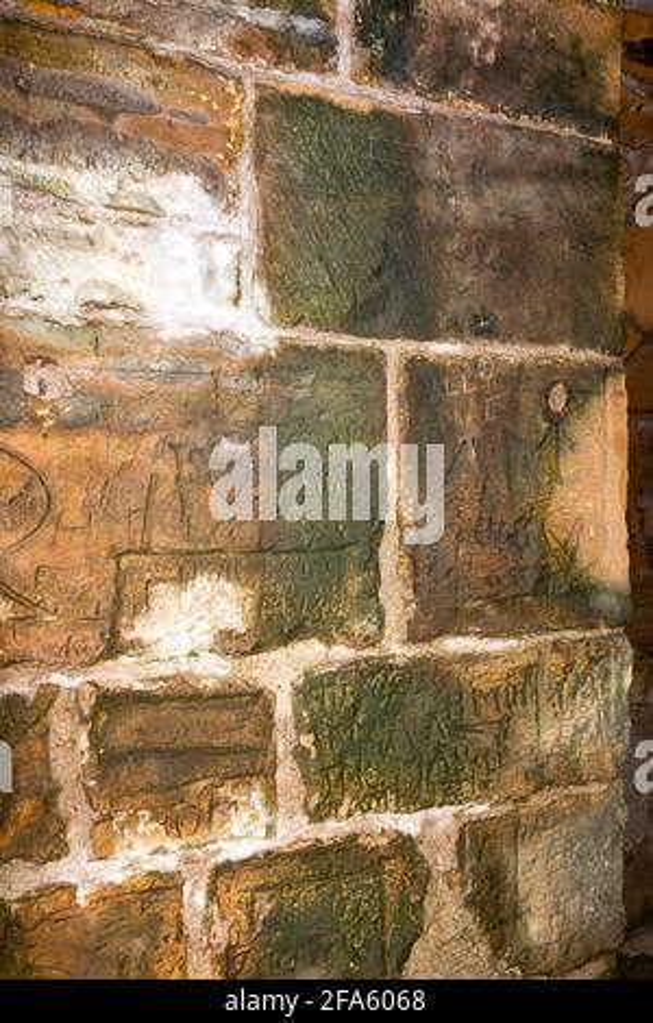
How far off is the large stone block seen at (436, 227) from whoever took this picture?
~179.6 cm
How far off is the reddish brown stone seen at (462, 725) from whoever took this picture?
~182.1 cm
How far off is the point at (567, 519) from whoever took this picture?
~188.2 cm
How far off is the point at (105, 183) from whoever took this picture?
~161.8 cm
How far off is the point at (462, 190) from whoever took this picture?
~180.8 cm
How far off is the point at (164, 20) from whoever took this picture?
~164.5 cm
